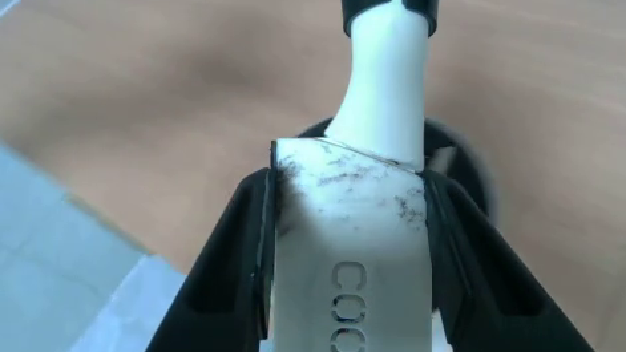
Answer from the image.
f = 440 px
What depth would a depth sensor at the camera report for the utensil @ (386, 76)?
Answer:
12.7 cm
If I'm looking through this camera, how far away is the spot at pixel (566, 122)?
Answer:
49.6 cm
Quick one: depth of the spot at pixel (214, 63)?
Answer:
69.3 cm
